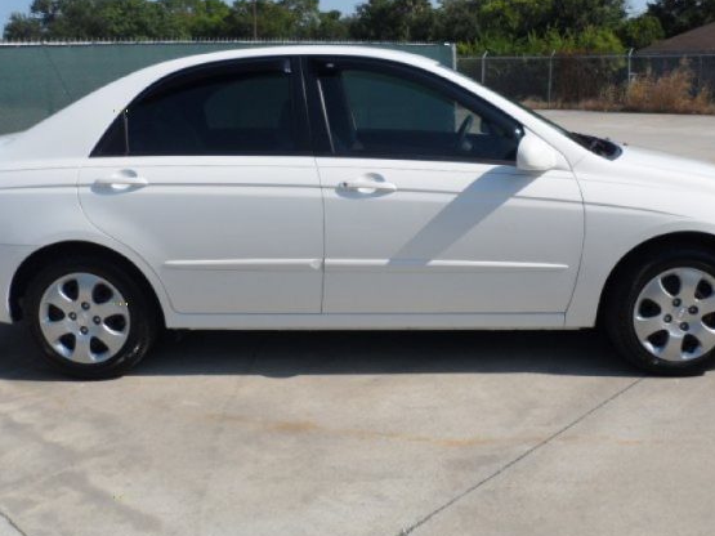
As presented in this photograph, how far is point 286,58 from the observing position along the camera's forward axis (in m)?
4.70

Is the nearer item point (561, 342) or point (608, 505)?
point (608, 505)

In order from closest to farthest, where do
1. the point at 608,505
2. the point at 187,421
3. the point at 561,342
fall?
the point at 608,505 < the point at 187,421 < the point at 561,342

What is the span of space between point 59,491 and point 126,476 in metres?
0.26

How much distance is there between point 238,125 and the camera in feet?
15.4

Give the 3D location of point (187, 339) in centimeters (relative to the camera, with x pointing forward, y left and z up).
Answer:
(540, 102, -43)

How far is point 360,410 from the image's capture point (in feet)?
14.1

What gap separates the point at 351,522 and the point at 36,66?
817 cm

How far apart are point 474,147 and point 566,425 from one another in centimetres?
146

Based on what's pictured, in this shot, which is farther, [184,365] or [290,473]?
[184,365]

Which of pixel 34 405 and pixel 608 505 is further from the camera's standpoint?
pixel 34 405

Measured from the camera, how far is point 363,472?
3.71 m

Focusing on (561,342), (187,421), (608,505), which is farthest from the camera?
(561,342)

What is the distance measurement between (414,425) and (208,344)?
5.42 feet

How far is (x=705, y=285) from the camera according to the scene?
4.46m

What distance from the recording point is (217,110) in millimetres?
4709

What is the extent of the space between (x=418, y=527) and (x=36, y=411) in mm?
2120

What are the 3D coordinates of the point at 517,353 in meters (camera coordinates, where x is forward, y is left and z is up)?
(4.97, -0.89, -0.47)

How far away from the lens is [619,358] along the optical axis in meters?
4.84

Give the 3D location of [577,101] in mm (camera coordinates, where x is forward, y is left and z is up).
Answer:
(28081, -6973, 5280)

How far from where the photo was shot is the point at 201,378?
4.77 meters

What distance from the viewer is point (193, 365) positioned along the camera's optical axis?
496 centimetres

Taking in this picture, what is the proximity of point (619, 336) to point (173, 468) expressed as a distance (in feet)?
7.51
